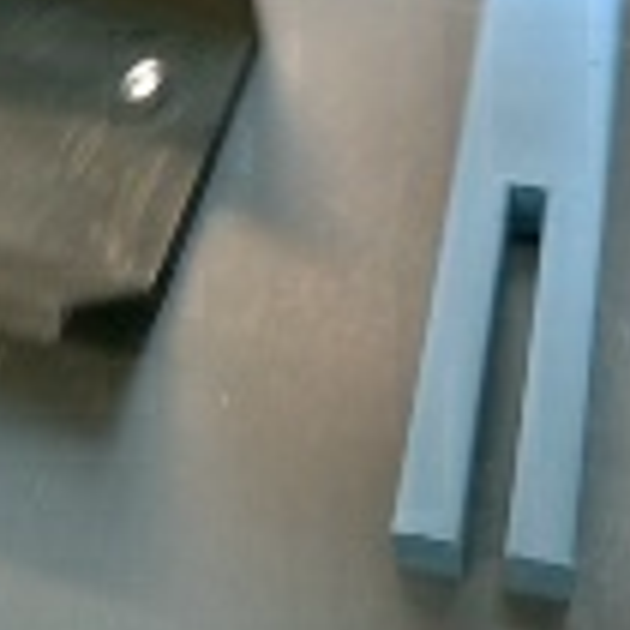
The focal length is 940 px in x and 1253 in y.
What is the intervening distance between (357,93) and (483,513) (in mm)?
106

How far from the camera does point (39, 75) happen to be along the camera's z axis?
28.4 cm

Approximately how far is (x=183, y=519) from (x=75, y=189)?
0.08 m

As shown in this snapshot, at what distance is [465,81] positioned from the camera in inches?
10.71

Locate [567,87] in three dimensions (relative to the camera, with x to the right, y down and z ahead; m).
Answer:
(0.068, -0.046, 0.246)

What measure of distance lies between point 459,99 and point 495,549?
10.5 cm

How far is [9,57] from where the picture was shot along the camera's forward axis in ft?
0.95

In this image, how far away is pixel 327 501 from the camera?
22.3 cm

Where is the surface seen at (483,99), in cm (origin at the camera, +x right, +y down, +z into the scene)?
(4.5, -4.4, 24.8)

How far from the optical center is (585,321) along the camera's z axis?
0.21 metres

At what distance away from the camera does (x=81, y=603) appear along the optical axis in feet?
0.73

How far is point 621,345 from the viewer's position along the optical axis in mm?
228

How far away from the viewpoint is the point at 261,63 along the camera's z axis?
0.29 meters

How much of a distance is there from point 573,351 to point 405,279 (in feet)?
0.17

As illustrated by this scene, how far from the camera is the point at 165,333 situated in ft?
0.82

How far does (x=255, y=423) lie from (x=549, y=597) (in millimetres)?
78

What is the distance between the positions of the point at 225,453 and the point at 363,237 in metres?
0.06

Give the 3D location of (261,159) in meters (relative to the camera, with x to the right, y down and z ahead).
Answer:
(-0.014, -0.033, 0.270)

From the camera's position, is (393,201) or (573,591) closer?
(573,591)

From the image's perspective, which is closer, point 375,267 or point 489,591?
point 489,591

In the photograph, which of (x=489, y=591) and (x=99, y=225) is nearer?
(x=489, y=591)

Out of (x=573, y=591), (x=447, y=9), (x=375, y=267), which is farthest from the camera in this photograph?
(x=447, y=9)

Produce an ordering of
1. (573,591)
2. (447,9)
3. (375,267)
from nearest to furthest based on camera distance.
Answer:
(573,591) < (375,267) < (447,9)
